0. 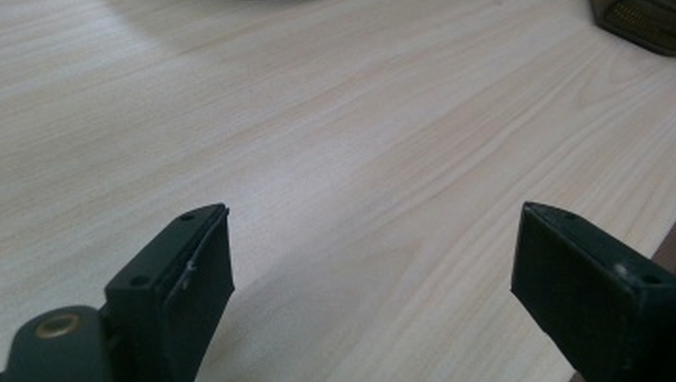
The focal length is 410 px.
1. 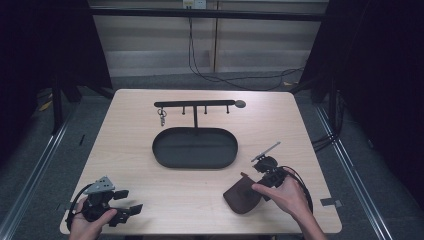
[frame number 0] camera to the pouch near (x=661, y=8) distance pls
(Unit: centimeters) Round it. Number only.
25

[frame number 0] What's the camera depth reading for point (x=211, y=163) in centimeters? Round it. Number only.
15

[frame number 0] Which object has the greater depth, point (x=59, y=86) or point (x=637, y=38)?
point (x=637, y=38)

